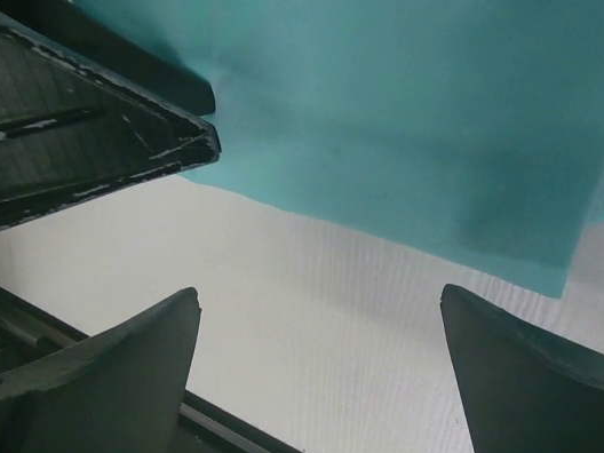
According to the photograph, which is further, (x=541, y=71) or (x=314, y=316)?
(x=314, y=316)

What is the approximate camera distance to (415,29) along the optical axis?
0.17 meters

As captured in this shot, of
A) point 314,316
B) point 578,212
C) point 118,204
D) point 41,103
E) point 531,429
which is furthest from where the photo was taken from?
point 118,204

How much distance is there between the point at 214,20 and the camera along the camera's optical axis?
21.4 centimetres

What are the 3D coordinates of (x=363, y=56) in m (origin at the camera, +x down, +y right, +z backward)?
(-0.067, 0.024, -0.179)

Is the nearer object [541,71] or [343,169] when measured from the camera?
[541,71]

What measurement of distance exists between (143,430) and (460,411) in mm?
162

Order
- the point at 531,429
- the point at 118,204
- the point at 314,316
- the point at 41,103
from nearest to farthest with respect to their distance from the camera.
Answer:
the point at 531,429
the point at 41,103
the point at 314,316
the point at 118,204

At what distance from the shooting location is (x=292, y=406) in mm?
269

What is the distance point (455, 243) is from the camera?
0.608ft

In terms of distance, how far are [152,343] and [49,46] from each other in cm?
8.8

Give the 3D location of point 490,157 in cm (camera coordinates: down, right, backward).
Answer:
(-2.6, 7.1, -16.5)

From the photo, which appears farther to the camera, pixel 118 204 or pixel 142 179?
pixel 118 204

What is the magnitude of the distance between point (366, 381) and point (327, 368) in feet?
0.08

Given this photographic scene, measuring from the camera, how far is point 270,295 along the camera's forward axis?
0.25 meters

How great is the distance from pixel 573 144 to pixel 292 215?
5.10 inches

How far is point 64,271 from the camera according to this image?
0.36m

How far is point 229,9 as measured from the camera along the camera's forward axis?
0.21 m

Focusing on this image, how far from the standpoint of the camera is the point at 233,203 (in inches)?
9.83

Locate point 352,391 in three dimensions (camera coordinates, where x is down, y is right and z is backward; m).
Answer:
(0.091, 0.028, -0.241)

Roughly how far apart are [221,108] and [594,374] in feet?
0.65

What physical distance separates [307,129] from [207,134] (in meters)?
0.07

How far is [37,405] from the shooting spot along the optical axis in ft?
0.22
